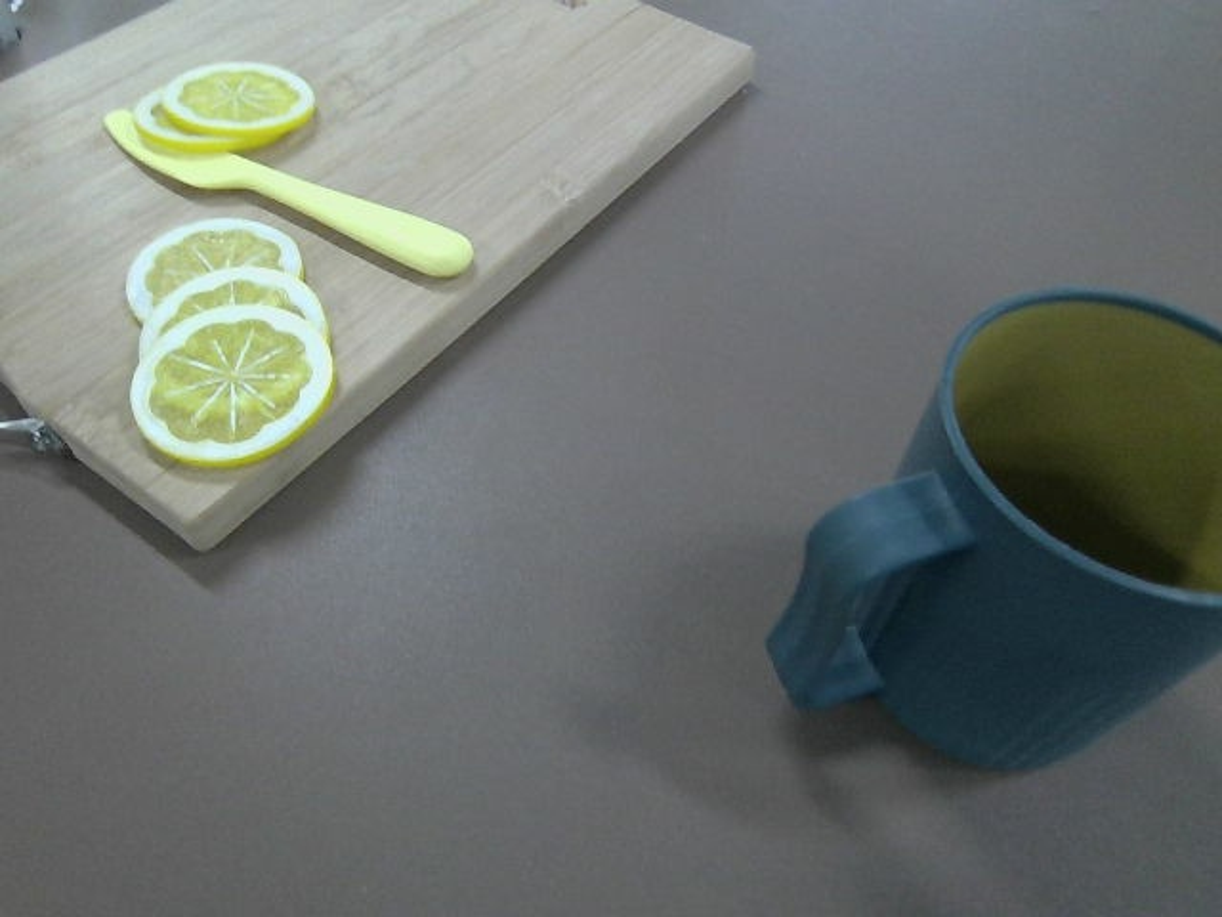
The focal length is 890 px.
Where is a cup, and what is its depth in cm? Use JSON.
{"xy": [1020, 591], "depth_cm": 17.4}
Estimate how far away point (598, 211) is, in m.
0.359
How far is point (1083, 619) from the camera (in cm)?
17.0
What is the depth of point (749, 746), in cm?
23.4
